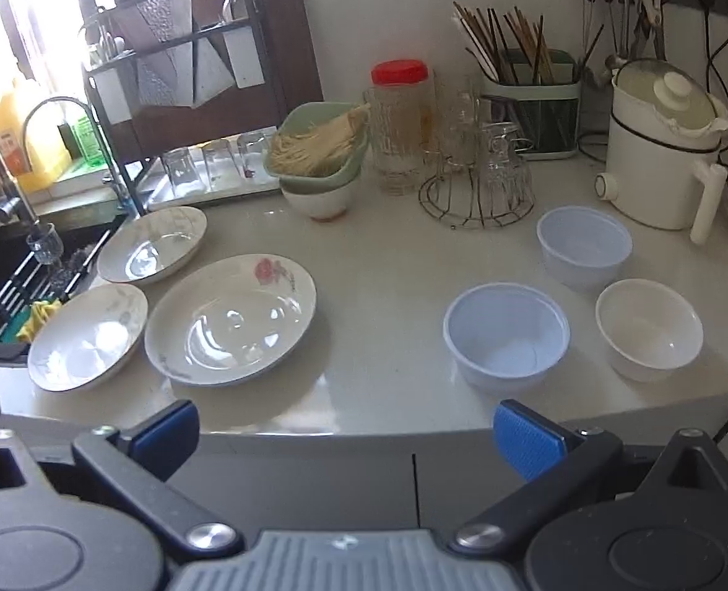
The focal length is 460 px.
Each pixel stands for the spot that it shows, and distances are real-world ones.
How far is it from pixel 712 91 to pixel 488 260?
0.698 meters

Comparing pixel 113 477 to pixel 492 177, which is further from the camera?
pixel 492 177

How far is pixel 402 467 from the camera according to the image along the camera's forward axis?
1.441 feet

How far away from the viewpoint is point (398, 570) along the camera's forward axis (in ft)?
0.161

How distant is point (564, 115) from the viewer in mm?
670

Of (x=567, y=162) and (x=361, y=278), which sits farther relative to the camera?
(x=567, y=162)

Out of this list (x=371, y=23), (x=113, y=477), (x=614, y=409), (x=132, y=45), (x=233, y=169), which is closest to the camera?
(x=113, y=477)

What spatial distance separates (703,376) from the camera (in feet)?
1.235

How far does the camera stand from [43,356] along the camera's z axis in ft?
1.595

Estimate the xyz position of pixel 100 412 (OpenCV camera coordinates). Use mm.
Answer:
(-295, 133, 442)

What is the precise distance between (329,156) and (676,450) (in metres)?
0.558

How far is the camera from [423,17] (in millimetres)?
662

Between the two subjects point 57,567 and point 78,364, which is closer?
point 57,567

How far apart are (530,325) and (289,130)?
0.433m

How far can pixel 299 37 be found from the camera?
0.649 meters

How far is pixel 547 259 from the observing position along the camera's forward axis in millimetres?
503

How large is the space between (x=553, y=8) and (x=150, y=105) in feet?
2.295

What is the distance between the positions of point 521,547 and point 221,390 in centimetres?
43.3

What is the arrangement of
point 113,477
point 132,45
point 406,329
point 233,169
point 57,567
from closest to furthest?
point 57,567 < point 113,477 < point 406,329 < point 132,45 < point 233,169

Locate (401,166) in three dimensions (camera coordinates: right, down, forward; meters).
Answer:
(0.057, -0.193, 0.666)

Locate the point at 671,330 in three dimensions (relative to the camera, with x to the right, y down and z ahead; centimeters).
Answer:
(32.8, 3.8, 40.6)

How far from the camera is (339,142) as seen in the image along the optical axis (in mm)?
557

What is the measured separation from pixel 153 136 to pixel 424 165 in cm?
47.8
